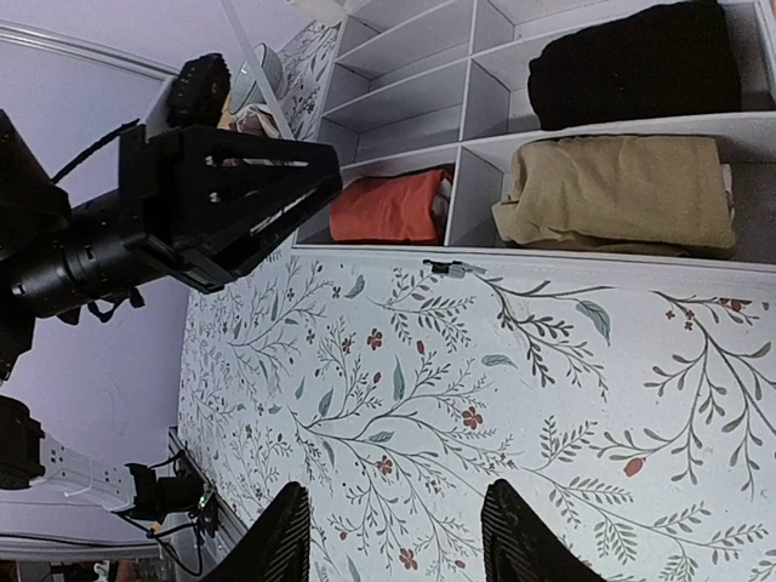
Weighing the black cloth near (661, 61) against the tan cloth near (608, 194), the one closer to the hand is the tan cloth.
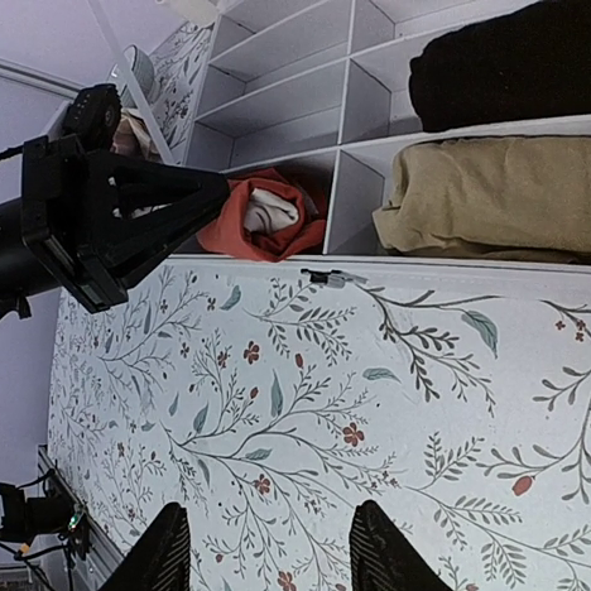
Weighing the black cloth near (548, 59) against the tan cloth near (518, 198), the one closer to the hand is the tan cloth.
